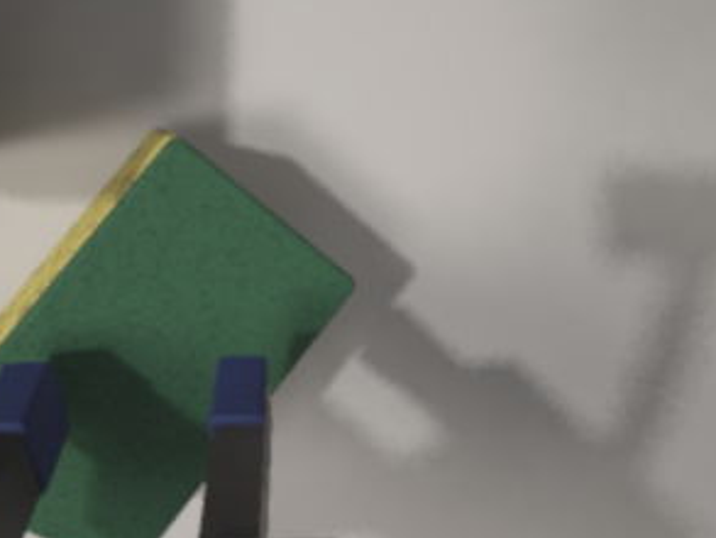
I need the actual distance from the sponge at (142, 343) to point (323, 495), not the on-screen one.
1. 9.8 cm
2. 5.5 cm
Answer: 1
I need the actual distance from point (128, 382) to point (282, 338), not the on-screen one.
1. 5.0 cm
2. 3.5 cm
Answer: 2
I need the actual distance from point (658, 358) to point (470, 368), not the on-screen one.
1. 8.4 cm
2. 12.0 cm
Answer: 1
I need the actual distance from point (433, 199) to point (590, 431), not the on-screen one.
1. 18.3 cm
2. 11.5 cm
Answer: 2
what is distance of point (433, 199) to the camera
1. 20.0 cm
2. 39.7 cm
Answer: 1
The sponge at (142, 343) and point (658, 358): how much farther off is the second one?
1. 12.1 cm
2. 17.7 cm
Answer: 1
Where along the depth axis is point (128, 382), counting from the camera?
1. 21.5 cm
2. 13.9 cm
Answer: 2
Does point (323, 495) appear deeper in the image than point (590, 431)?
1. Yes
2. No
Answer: 2
